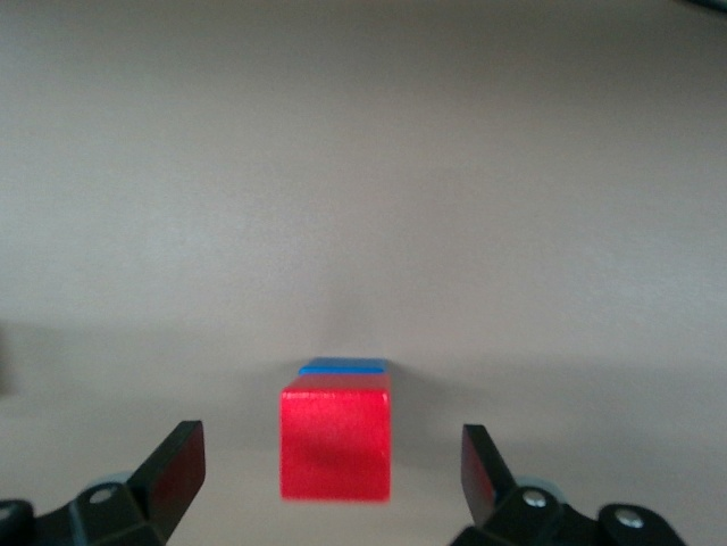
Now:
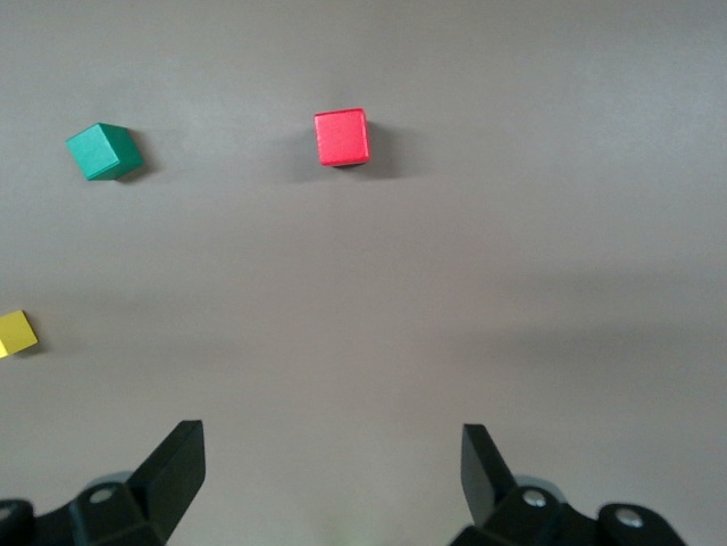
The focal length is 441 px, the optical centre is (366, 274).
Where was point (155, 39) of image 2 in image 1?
[51, 181]
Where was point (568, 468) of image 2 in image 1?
out of view
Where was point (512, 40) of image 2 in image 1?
[649, 259]
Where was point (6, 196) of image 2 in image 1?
out of view
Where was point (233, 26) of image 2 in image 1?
[181, 178]
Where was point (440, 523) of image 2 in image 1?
out of view
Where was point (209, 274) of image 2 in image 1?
out of view
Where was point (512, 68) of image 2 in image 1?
[648, 305]
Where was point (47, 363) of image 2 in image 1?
out of view
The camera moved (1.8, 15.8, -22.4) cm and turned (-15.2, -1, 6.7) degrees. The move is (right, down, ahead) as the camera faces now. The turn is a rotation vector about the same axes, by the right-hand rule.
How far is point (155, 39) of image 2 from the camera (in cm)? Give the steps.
In image 1: (51, 181)
Lens distortion: small
Corrected for the turn = (51, 181) rotated by (15.2, 1, -6.7) degrees = (20, 93)
Disparity in x = 20 - 155 = -135 px
Pixels from centre = 20 - 366 = -346 px
Depth = (focal length * move right - pixels from centre * move ahead) / disparity = (441 * 1.8 - (-346) * (-22.4)) / (-135) = (793.8 - 7750.4) / (-135) = -6956.6 / (-135) = 51.5 cm
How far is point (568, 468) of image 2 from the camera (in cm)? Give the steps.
In image 1: out of view, so can't triangulate
Depth ~ 59.6 cm
